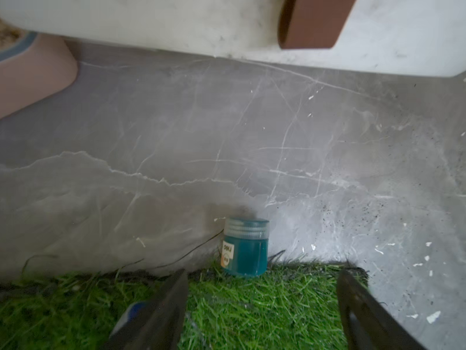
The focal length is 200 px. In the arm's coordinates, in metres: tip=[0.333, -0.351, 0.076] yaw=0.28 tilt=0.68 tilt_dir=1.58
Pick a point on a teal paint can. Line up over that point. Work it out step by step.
Teal paint can: pixel (245, 248)
Spot straight below the gripper: (248, 261)
Offset right in the picture ≈ -0.001 m
Offset up in the picture ≈ 0.008 m
Picture right, in the arm's axes = (cos(yaw), sin(yaw)) = (cos(0.28), sin(0.28)) = (0.961, 0.276)
Picture up, in the arm's axes = (-sin(yaw), cos(yaw)) = (-0.276, 0.961)
Move = offset right × picture right + offset up × picture up = -0.001 × (0.961, 0.276) + 0.008 × (-0.276, 0.961) = (-0.003, 0.007) m
Target = tip + move = (0.333, -0.351) + (-0.003, 0.007) = (0.330, -0.344) m
Distance to move = √((-0.003)² + 0.007²) = 0.008 m
Lined up before the move (within 0.02 m)? 0.008 < 0.02, so yes
